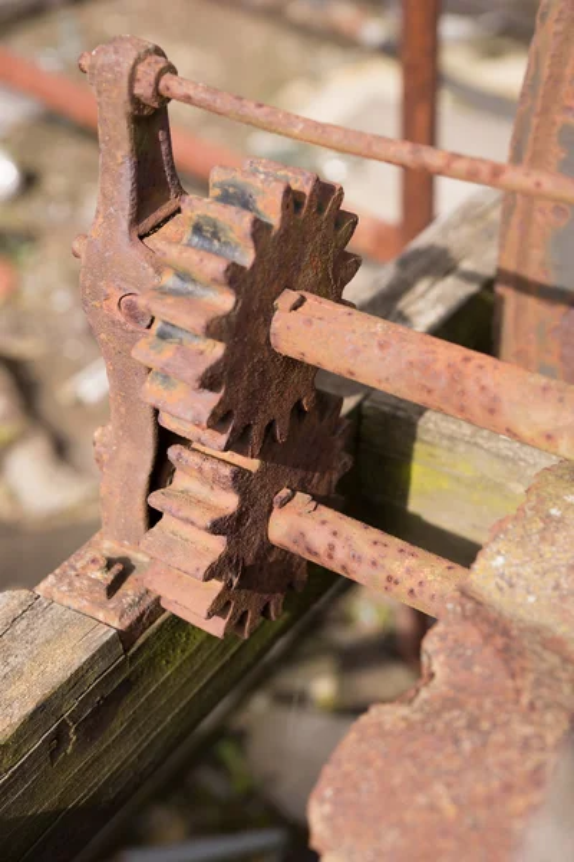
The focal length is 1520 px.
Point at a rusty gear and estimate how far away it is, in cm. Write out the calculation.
Pixel: (240, 300)
Edge pixels: (194, 438), (286, 168)
Size in pixels = sqrt((286 - 194)^2 + (438 - 168)^2) = 285 px
True size ≈ 15.2 cm
Distance from the camera = focal length * true size / size in pixels = 1520 * 15.2 / 285 = 81.1 cm
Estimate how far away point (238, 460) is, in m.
0.89
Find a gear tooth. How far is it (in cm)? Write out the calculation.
Pixel: (180, 354)
Edge pixels: (138, 342), (214, 365)
Size in pixels = sqrt((214 - 138)^2 + (365 - 342)^2) = 79 px
True size ≈ 4.2 cm
Distance from the camera = focal length * true size / size in pixels = 1520 * 4.2 / 79 = 80.8 cm
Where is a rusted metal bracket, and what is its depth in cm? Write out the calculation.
Pixel: (121, 326)
Edge pixels: (112, 624), (134, 42)
Size in pixels = sqrt((134 - 112)^2 + (624 - 42)^2) = 582 px
True size ≈ 33.2 cm
Distance from the camera = focal length * true size / size in pixels = 1520 * 33.2 / 582 = 86.7 cm
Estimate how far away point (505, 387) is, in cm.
79.2
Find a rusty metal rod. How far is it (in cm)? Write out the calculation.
Pixel: (363, 553)
Edge pixels: (271, 513), (455, 595)
Size in pixels = sqrt((455 - 271)^2 + (595 - 513)^2) = 201 px
True size ≈ 11.8 cm
Distance from the camera = focal length * true size / size in pixels = 1520 * 11.8 / 201 = 89.2 cm
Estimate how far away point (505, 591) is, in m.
0.77
